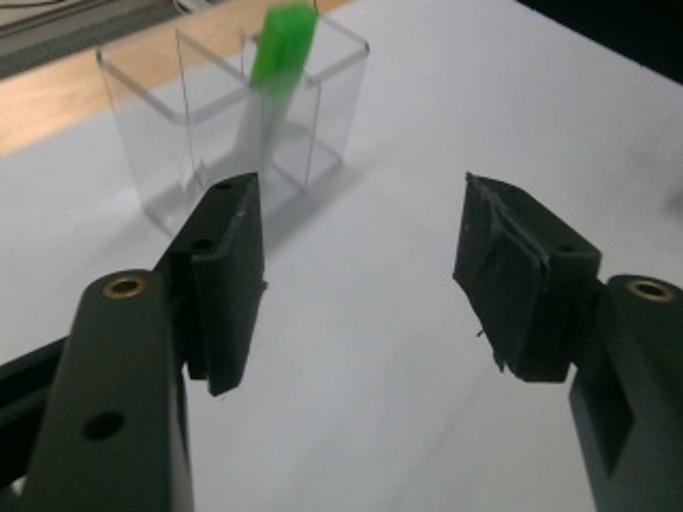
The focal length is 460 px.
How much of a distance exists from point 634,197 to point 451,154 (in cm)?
14.0

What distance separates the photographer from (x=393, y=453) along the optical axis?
0.212 metres

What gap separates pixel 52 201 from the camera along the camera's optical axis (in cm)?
26.4

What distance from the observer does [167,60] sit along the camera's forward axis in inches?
8.67

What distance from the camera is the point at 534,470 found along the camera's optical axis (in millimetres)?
214

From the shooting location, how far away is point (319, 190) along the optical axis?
298 millimetres

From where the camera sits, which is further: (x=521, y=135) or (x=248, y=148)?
(x=521, y=135)

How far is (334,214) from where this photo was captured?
0.943 feet

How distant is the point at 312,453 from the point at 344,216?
0.140 metres

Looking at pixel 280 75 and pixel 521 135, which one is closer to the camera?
pixel 280 75

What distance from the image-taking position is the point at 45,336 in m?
0.218

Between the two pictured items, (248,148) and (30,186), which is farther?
(30,186)

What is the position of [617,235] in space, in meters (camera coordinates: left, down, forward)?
(-0.187, -0.014, 0.316)

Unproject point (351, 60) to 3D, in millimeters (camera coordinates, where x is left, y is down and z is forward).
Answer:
(-5, -103, 243)

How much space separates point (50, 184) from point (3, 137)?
0.083 m

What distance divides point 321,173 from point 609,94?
30.0 centimetres

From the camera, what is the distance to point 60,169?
27.9 cm
